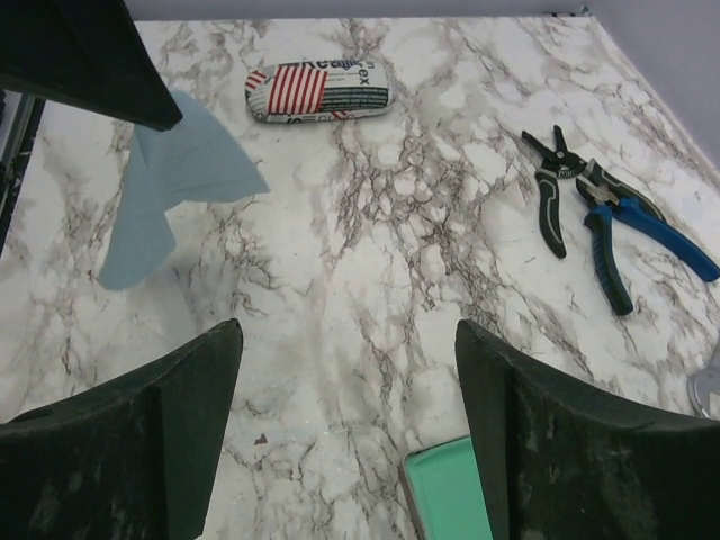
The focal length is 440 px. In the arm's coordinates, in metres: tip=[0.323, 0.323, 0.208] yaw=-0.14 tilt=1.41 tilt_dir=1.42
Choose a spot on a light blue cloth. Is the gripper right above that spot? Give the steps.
Light blue cloth: at (191, 162)
Going straight down, the gripper lands at: (326, 441)
Gap right in the picture ≈ -0.083 m
Gap up in the picture ≈ 0.113 m
Picture right, in the arm's axes = (cos(yaw), sin(yaw)) = (cos(-0.14), sin(-0.14)) = (0.990, -0.140)
Picture up, in the arm's axes = (-sin(yaw), cos(yaw)) = (0.140, 0.990)
Move = gap right × picture right + gap up × picture up = -0.083 × (0.990, -0.140) + 0.113 × (0.140, 0.990) = (-0.066, 0.123) m
Target = tip + move = (0.323, 0.323) + (-0.066, 0.123) = (0.257, 0.446) m
Distance to move = √((-0.066)² + 0.123²) = 0.140 m
Lined up (within 0.02 m)? 0.140 ≥ 0.02, so no
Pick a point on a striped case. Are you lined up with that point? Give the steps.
Striped case: at (318, 90)
Going straight down, the gripper lands at: (326, 441)
Gap right in the picture ≈ -0.023 m
Gap up in the picture ≈ 0.334 m
Picture right, in the arm's axes = (cos(yaw), sin(yaw)) = (cos(-0.14), sin(-0.14)) = (0.990, -0.140)
Picture up, in the arm's axes = (-sin(yaw), cos(yaw)) = (0.140, 0.990)
Move = gap right × picture right + gap up × picture up = -0.023 × (0.990, -0.140) + 0.334 × (0.140, 0.990) = (0.024, 0.334) m
Target = tip + move = (0.323, 0.323) + (0.024, 0.334) = (0.347, 0.657) m
Distance to move = √(0.024² + 0.334²) = 0.335 m
Lined up (within 0.02 m)? 0.335 ≥ 0.02, so no
